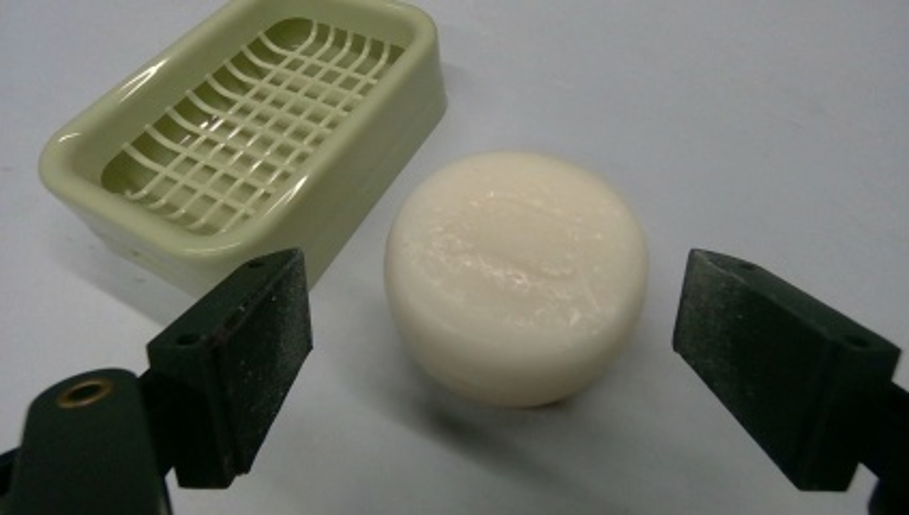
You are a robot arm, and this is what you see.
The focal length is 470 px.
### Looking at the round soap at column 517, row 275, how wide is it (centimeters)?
The round soap at column 517, row 275 has a width of 6.0cm.

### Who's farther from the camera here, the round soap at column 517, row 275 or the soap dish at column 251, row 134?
Of the round soap at column 517, row 275 and the soap dish at column 251, row 134, the one farther from the camera is the soap dish.

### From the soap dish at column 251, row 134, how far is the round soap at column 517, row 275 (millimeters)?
The soap dish at column 251, row 134 and the round soap at column 517, row 275 are 114mm apart.

